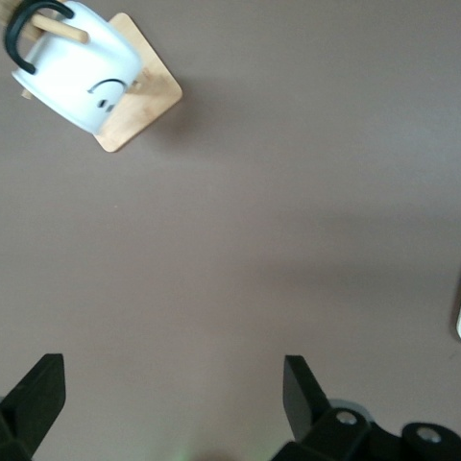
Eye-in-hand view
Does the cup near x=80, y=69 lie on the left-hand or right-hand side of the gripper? Left
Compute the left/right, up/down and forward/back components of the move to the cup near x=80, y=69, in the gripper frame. 9.4 centimetres left, 19.2 centimetres up, 17.8 centimetres forward
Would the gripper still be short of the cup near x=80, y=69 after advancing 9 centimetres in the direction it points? Yes
